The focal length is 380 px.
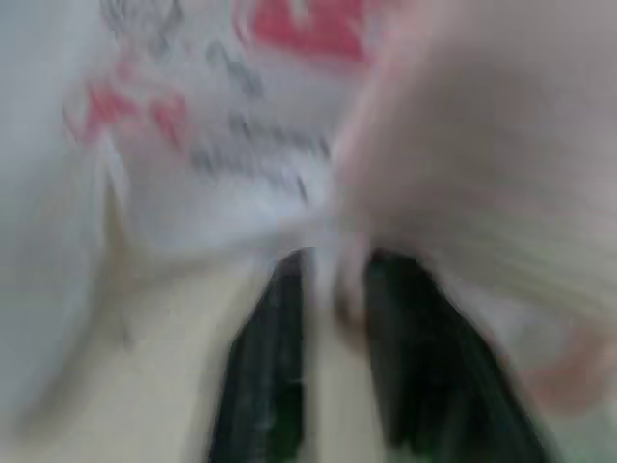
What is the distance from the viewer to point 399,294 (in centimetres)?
7.6

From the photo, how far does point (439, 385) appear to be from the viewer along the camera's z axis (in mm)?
63

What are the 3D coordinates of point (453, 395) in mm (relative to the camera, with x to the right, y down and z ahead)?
(24, 27, 61)

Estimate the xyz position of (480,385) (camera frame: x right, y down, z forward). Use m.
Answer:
(0.029, 0.025, 0.061)

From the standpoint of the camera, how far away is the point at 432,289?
7.8cm

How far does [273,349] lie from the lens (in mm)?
67

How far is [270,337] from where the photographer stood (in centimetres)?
6.9

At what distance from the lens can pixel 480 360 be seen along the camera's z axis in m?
0.064

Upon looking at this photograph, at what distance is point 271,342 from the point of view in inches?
2.68

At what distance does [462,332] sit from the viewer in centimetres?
6.9

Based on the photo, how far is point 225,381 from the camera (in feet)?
0.220
